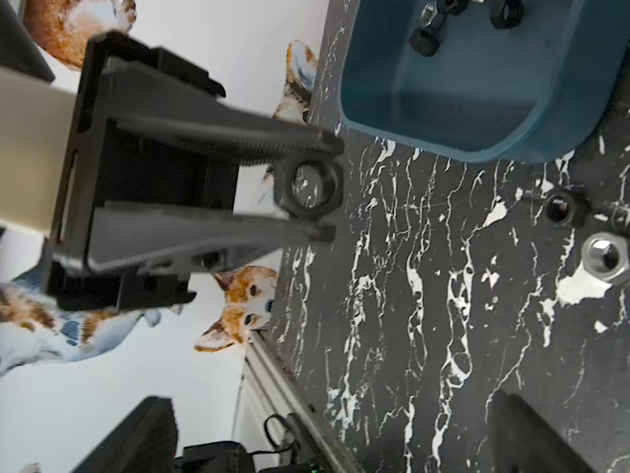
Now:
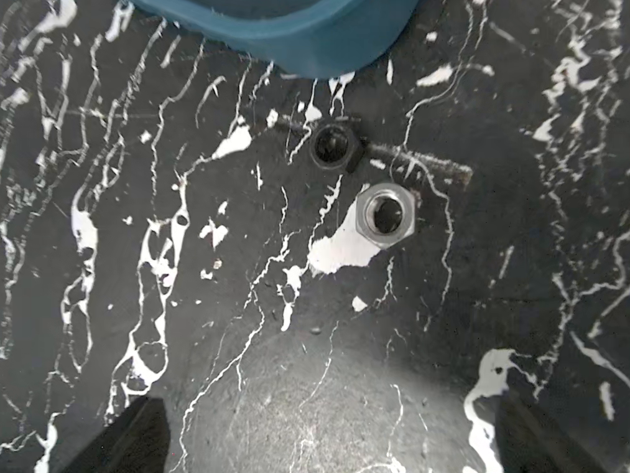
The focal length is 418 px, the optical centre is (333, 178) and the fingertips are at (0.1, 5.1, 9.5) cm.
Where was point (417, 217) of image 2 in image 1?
out of view
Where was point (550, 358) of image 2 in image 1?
out of view
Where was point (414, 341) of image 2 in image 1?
out of view
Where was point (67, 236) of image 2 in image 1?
[406, 285]
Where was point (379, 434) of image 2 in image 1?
out of view
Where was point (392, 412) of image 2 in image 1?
out of view
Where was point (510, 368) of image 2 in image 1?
out of view
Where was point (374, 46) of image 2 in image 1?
[582, 129]
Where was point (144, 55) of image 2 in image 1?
[435, 164]
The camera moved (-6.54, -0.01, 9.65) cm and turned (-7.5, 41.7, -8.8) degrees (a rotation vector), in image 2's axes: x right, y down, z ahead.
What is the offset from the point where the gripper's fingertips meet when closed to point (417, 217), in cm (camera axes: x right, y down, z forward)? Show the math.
In image 1: out of view, so can't triangulate
Estimated depth ≈ 17.3 cm
Right of the camera = (x - centre x) × depth / focal length = (417 - 333) × 17.3 / 418 = 3.5 cm
Down from the camera = (y - centre y) × depth / focal length = (217 - 178) × 17.3 / 418 = 1.6 cm
From the fingertips = (right, down, depth) - fingertips = (3.5, 1.6, 17.3) - (0.1, 5.1, 9.5) = (3.4, -3.5, 7.8) cm
Is that point where the fingertips would close? no
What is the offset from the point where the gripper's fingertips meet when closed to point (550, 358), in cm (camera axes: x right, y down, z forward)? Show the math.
In image 1: out of view, so can't triangulate
Estimated depth ≈ 14.9 cm
Right of the camera ≈ 7.8 cm
Down from the camera ≈ 6.0 cm
From the fingertips = (right, down, depth) - fingertips = (7.8, 6.0, 14.9) - (0.1, 5.1, 9.5) = (7.7, 0.9, 5.4) cm
Is that point where the fingertips would close? no
